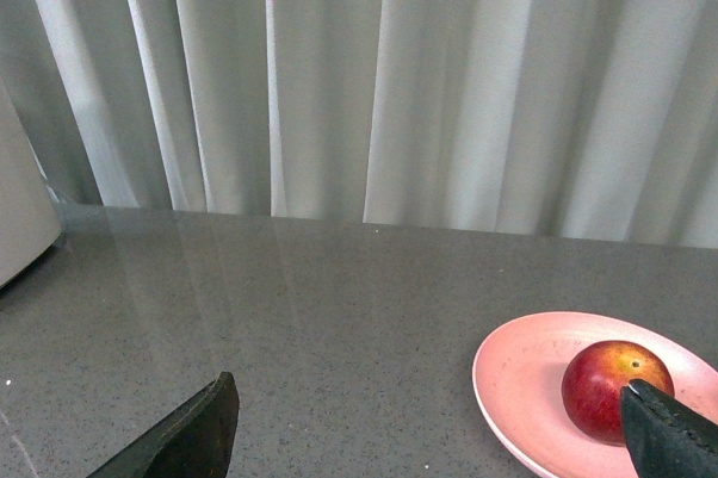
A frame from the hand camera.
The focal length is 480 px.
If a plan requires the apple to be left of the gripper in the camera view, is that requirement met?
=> no
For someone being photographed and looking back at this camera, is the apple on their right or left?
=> left
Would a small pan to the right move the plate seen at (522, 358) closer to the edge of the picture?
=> no
